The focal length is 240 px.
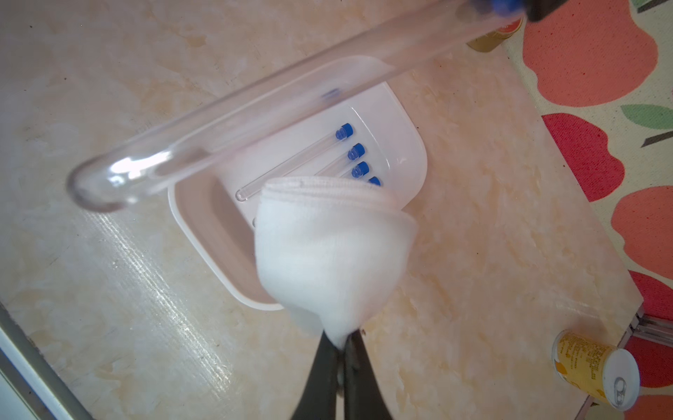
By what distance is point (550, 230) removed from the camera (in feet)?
1.327

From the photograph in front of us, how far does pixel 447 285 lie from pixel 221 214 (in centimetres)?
31.4

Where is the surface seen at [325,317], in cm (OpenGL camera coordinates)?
(-0.4, -3.7, -8.2)

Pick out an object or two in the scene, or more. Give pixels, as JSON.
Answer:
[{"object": "bunched white cloth", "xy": [328, 247]}, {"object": "held test tube", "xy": [255, 97]}]

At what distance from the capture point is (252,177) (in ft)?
0.907

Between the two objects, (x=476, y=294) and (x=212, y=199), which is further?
(x=476, y=294)

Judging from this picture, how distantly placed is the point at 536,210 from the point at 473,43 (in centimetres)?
27.9

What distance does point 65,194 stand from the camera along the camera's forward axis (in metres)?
0.229

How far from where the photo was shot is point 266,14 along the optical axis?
0.301 meters

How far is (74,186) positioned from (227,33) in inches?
8.75

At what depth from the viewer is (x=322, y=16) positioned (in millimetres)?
322

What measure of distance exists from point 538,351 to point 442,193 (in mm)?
288

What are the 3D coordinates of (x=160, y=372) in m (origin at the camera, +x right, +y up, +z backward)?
(-0.179, -0.160, -0.237)

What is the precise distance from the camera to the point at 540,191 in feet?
1.331

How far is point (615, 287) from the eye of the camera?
1.442ft

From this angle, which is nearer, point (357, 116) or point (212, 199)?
point (212, 199)

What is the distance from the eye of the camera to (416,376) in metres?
0.312

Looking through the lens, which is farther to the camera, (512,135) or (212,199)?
(512,135)
